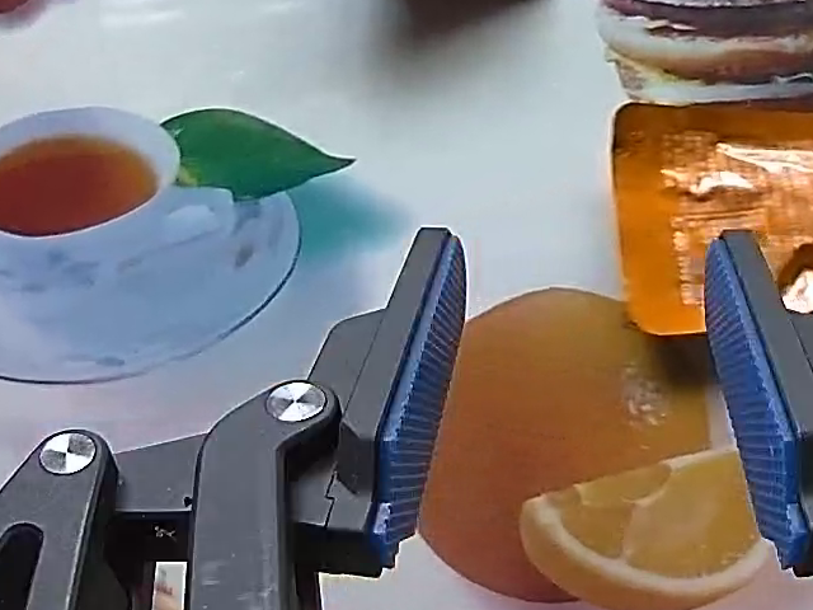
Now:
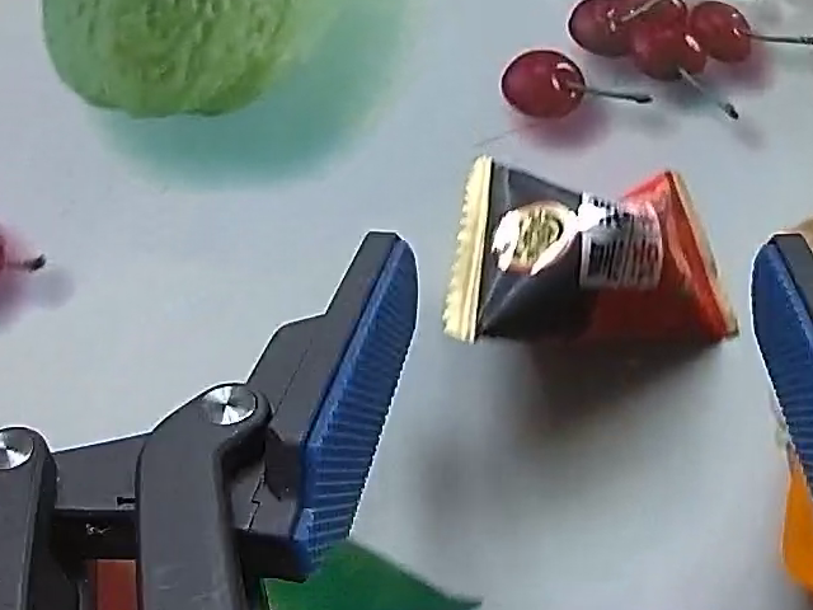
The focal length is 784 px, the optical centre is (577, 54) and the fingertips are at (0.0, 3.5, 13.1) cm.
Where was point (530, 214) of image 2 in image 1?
out of view
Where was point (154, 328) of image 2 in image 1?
[140, 4]
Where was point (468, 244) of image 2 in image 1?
out of view
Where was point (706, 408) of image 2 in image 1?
[542, 32]
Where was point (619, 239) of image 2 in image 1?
out of view
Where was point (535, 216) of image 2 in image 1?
out of view
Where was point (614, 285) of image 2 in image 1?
out of view
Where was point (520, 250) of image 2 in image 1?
out of view
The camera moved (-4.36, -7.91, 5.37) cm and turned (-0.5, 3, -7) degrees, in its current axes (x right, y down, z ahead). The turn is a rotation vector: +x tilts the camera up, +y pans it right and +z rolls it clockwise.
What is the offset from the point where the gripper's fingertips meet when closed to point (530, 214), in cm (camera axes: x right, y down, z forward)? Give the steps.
In image 1: out of view, so can't triangulate
Estimated depth ~ 13.4 cm
Right of the camera = (x - centre x) * depth / focal length = (530 - 577) * 13.4 / 784 = -0.8 cm
Down from the camera = (y - centre y) * depth / focal length = (214 - 54) * 13.4 / 784 = 2.7 cm
From the fingertips = (right, down, depth) - fingertips = (-0.8, 2.7, 13.4) - (0.0, 3.5, 13.1) = (-0.8, -0.8, 0.3) cm
Would closing now pinch that exact spot? maybe
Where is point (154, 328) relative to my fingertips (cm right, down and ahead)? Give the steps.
In image 1: (140, 4)
Lens distortion: too large to triangulate
Estimated depth ~ 12.2 cm
Right of the camera ~ -7.7 cm
Down from the camera ~ 5.0 cm
From the fingertips = (right, down, depth) - fingertips = (-7.7, 5.0, 12.2) - (0.0, 3.5, 13.1) = (-7.7, 1.5, -0.9) cm
Would closing now pinch that exact spot? no
